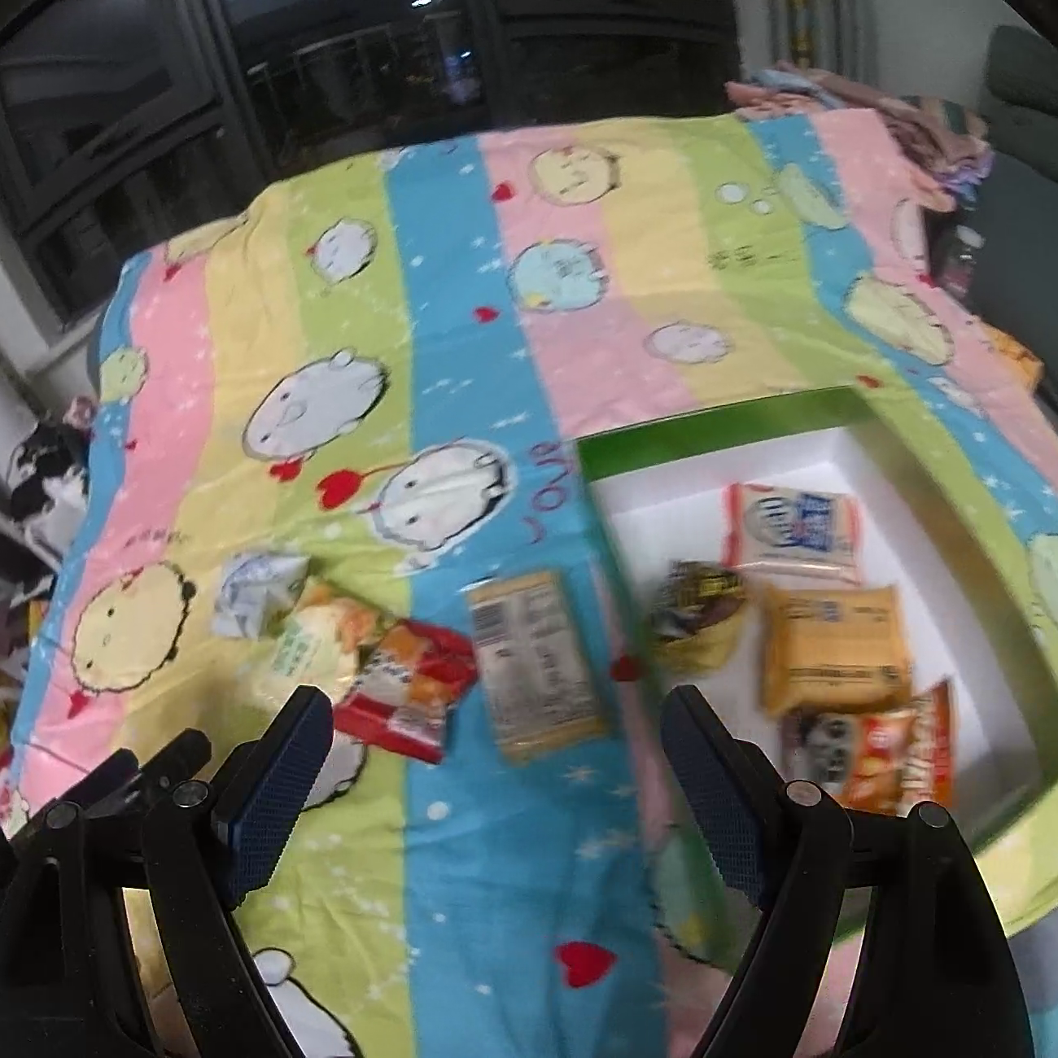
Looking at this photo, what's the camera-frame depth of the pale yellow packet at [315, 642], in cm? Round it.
27

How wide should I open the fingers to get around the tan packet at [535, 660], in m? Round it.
0.06

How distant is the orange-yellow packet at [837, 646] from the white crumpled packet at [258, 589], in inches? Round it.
13

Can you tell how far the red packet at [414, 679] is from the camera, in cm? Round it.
26

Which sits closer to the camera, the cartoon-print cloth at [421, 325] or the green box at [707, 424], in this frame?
green box

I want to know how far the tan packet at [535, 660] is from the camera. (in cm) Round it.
25

